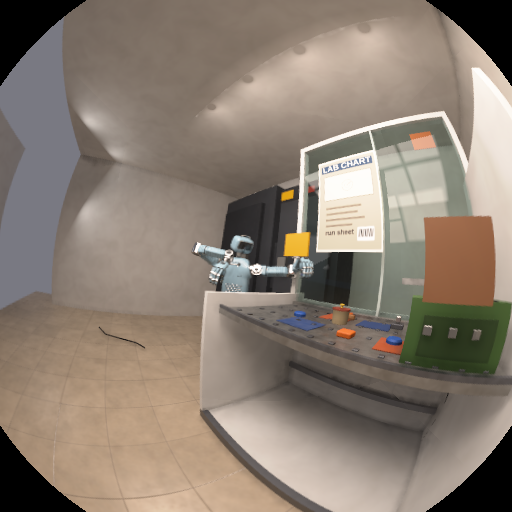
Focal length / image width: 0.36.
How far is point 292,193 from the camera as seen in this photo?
225.9 cm

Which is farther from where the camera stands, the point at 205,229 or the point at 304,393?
the point at 205,229

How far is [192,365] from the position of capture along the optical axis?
1823 millimetres

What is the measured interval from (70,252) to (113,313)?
146.7cm

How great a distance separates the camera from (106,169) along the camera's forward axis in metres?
2.567

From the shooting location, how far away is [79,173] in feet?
7.158

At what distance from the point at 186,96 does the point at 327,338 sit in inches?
98.09

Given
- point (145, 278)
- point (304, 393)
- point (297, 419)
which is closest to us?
point (297, 419)

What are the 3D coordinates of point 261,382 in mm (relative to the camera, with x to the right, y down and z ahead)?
(49, 1130, 1386)

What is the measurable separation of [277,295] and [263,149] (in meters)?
2.149

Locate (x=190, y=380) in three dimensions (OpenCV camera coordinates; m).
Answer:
(-0.668, 1.270, 1.509)

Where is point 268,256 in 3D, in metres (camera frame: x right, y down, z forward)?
(0.178, 0.007, 2.624)

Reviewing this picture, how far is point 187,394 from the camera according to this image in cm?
126.9

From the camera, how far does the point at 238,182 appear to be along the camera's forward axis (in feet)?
12.083

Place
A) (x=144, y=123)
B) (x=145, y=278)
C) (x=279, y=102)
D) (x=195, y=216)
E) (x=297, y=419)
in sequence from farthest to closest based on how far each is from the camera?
1. (x=195, y=216)
2. (x=145, y=278)
3. (x=144, y=123)
4. (x=279, y=102)
5. (x=297, y=419)

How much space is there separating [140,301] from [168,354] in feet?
5.775

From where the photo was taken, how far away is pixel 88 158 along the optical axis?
2253mm

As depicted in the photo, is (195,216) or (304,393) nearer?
(304,393)

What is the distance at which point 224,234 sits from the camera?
3567 mm

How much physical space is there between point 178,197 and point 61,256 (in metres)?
2.814

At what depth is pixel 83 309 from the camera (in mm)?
2339

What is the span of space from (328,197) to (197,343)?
101.47 inches

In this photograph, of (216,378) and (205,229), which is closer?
(216,378)
